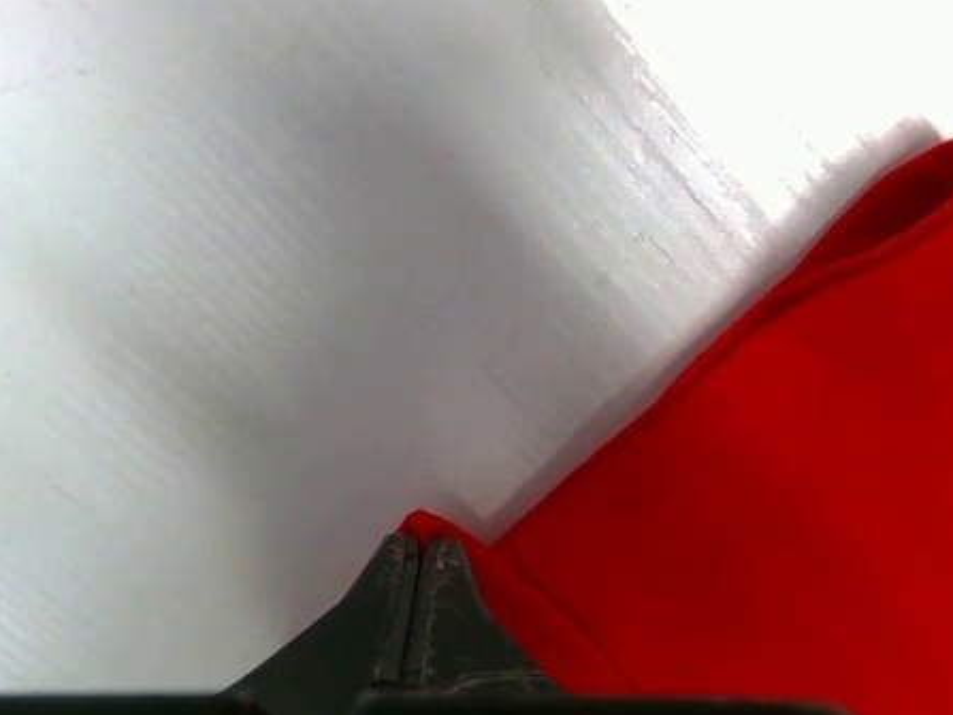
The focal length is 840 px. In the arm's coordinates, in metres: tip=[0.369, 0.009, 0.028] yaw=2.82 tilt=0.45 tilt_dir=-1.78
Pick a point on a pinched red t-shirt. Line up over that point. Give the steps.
Pinched red t-shirt: pixel (881, 509)
Spot straight below the gripper: (433, 509)
Gap right in the picture ≈ 0.086 m
Gap up in the picture ≈ 0.002 m
Picture right, in the arm's axes = (cos(yaw), sin(yaw)) = (cos(2.82), sin(2.82)) = (-0.949, 0.316)
Picture up, in the arm's axes = (-sin(yaw), cos(yaw)) = (-0.316, -0.949)
Move = gap right × picture right + gap up × picture up = 0.086 × (-0.949, 0.316) + 0.002 × (-0.316, -0.949) = (-0.082, 0.025) m
Goal = tip + move = (0.369, 0.009) + (-0.082, 0.025) = (0.287, 0.034) m
Distance to move = √((-0.082)² + 0.025²) = 0.086 m
Lined up to begin with (within 0.02 m)? 0.086 ≥ 0.02, so no
